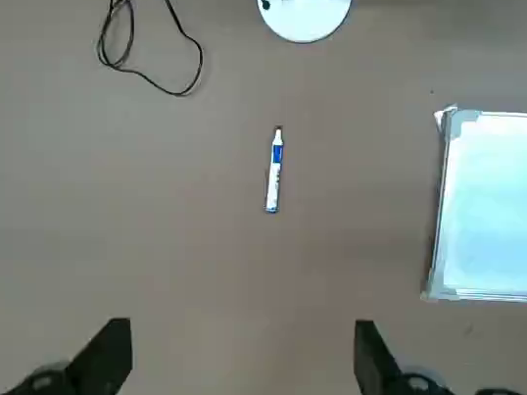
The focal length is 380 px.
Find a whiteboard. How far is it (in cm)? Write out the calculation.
Location: (514, 207)
Endpoints: (500, 300), (507, 113)
Apparent size = √((507 − 500)² + (300 − 113)²) = 187 px
True size ≈ 29.1 cm
Distance = focal length × true size ÷ apparent size = 380 × 29.1 ÷ 187 = 59.1 cm
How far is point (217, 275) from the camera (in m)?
0.630
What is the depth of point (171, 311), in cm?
64.2
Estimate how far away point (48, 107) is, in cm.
60.5
